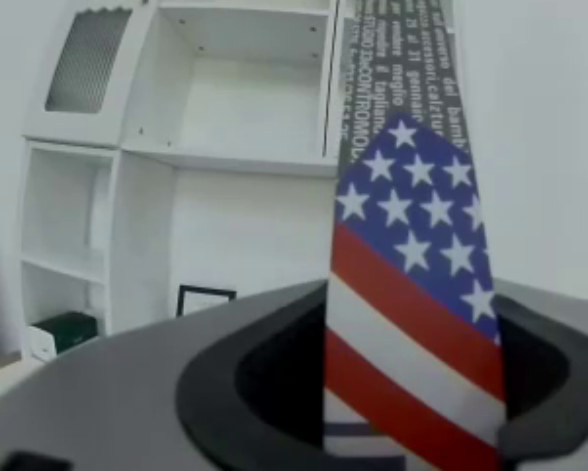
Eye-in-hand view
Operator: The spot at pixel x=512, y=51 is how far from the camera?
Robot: The spot at pixel x=512, y=51 sits 656 millimeters from the camera.
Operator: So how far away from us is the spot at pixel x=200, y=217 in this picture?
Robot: The picture puts the spot at pixel x=200, y=217 at a depth of 829 millimeters.
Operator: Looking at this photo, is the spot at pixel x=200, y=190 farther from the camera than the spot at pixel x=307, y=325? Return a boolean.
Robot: true
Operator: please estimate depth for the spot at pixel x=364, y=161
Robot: The spot at pixel x=364, y=161 sits 98 millimeters from the camera.
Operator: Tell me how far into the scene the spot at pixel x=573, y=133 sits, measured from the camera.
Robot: Relative to the camera, the spot at pixel x=573, y=133 sits at a depth of 661 millimeters.
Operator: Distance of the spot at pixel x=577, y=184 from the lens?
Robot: The picture puts the spot at pixel x=577, y=184 at a depth of 678 millimeters.
